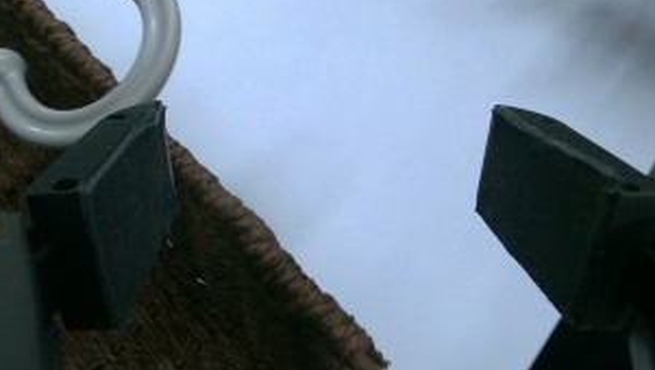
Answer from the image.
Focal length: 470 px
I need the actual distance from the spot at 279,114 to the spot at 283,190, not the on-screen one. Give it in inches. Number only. 2.2
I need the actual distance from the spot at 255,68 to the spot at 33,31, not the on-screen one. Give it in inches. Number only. 6.4
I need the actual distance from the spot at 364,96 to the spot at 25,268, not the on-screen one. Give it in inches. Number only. 10.8
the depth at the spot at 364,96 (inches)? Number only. 12.6
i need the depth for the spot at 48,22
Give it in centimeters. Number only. 15.3
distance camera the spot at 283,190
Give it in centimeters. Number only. 27.3
